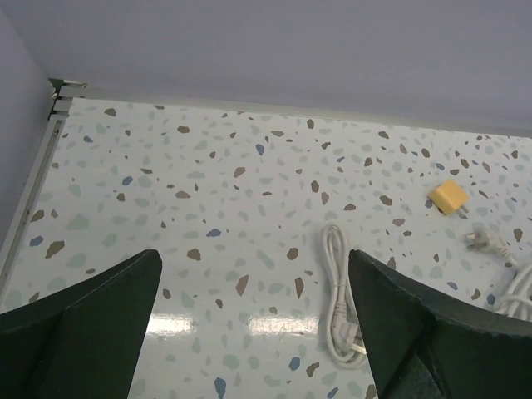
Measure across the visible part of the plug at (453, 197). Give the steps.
Real size ≈ 4.4 cm
Edges: (441, 210), (461, 189)
Size in the image = √((461 - 441)² + (210 - 189)²) = 29 px
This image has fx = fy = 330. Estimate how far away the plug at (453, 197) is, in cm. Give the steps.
Depth = focal length × real size / size in the image = 330 × 4.4 / 29 = 50.1 cm
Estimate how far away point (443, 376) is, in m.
0.069
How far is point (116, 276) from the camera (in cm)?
10.7
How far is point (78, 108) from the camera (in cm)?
49.7
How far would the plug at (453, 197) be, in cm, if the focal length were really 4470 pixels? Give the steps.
Depth = focal length × real size / size in the image = 4470 × 4.4 / 29 = 678.2 cm
